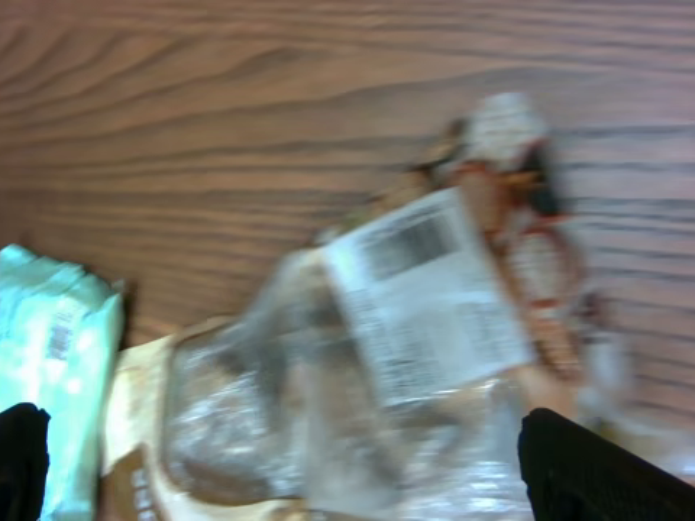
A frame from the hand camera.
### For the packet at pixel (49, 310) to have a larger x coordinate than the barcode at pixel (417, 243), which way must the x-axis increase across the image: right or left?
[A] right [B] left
B

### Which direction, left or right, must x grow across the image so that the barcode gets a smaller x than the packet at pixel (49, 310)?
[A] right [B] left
B

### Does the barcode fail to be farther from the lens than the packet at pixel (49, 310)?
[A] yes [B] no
A

